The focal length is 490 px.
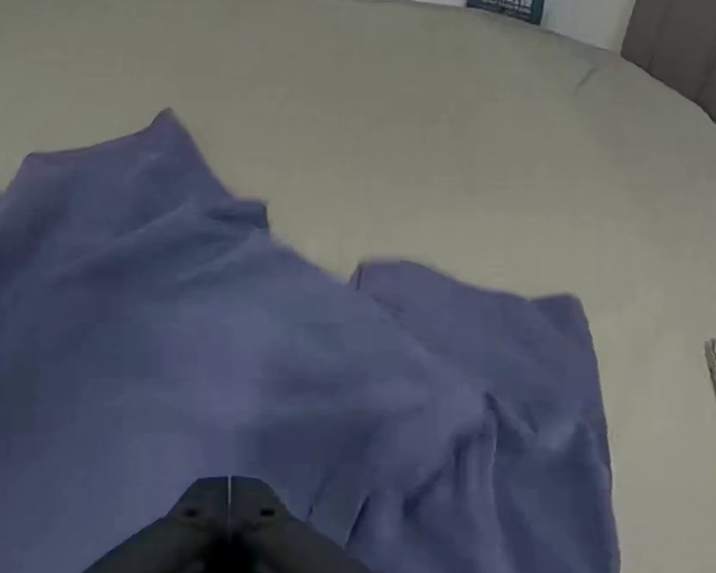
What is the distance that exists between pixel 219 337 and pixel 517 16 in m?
1.035

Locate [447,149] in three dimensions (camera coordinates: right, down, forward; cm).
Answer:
(8.3, -12.0, 43.1)

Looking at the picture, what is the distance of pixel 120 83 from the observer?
43.1 centimetres

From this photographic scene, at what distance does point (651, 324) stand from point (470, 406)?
7.26 inches

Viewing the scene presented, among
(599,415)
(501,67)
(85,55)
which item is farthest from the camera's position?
(501,67)

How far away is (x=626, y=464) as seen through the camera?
0.251m

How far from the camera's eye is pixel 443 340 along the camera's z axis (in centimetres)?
27.9

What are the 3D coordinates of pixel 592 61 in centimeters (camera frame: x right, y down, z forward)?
(44.1, -38.6, 77.8)

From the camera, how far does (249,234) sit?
0.295m

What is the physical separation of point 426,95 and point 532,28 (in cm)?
57.4

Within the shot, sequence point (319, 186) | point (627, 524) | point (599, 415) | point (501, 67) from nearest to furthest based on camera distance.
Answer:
point (627, 524)
point (599, 415)
point (319, 186)
point (501, 67)

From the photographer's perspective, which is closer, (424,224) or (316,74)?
(424,224)

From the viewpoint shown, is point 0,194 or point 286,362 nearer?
point 286,362

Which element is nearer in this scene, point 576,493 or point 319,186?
point 576,493

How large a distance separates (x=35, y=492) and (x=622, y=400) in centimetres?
32.1

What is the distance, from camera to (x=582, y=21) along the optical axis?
3.144 feet

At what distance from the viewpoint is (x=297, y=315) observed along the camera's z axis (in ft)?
0.847

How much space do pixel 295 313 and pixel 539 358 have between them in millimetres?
149

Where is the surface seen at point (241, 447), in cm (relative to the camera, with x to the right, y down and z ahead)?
(-4.9, 7.2, 20.6)

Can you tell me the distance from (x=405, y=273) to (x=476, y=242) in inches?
2.81

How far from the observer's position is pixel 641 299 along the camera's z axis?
34.3 cm

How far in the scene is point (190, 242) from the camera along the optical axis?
27.6cm

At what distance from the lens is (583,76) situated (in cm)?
68.5
